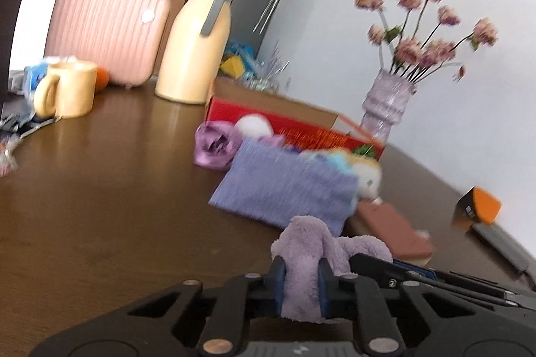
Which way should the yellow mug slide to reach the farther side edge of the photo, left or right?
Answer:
right
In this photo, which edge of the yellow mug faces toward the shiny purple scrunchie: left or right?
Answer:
right
